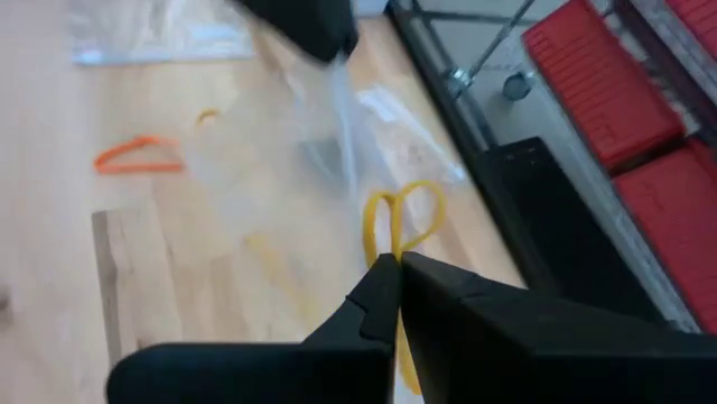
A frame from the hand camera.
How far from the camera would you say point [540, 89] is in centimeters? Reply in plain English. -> It's about 124.7 cm away.
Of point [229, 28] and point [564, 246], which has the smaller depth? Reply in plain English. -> Point [229, 28] is closer to the camera.
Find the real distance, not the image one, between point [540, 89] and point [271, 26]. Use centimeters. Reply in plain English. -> 136.3 cm
